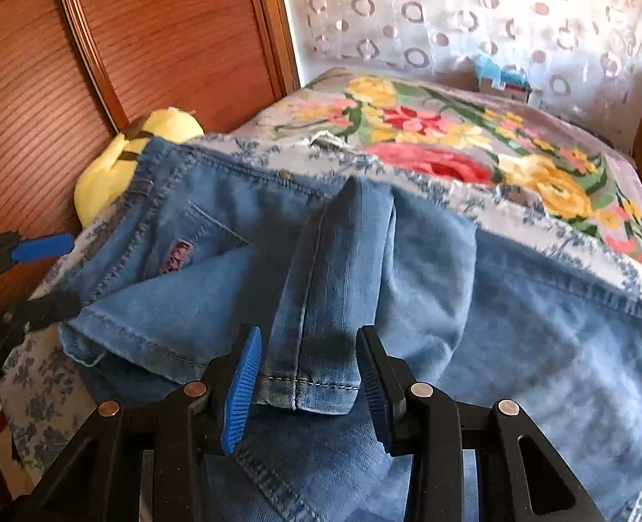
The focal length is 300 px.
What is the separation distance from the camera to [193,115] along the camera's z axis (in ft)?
2.69

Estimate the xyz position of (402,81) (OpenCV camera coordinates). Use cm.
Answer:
(32.8, -70.2, 99.6)

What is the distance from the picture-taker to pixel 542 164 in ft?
2.15

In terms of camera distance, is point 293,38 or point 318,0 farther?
point 293,38

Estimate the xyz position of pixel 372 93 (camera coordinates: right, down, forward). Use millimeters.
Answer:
(187, -596, 938)

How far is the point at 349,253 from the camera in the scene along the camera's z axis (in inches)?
5.11

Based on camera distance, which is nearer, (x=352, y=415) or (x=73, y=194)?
(x=352, y=415)

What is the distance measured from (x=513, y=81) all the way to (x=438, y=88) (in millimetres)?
715

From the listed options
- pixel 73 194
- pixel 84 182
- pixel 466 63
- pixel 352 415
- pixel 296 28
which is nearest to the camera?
pixel 352 415

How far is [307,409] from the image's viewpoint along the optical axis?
10.8cm

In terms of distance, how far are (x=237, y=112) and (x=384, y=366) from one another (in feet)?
3.69

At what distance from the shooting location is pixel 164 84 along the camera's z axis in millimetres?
679

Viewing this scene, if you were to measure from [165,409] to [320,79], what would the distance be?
1.26 meters

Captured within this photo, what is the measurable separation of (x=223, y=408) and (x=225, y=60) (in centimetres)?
109.9

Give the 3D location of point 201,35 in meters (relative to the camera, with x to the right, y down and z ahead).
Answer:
(-0.372, -0.722, 0.698)

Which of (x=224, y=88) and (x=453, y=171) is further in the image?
(x=224, y=88)

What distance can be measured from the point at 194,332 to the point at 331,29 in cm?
211.3

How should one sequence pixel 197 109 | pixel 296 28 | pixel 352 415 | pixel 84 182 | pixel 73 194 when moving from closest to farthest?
1. pixel 352 415
2. pixel 84 182
3. pixel 73 194
4. pixel 197 109
5. pixel 296 28

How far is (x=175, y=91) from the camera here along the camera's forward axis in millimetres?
722

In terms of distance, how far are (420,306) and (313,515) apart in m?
0.10

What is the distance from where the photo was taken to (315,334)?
0.12 m

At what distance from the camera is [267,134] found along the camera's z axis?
0.73 meters

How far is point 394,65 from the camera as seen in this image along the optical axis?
1.58 meters
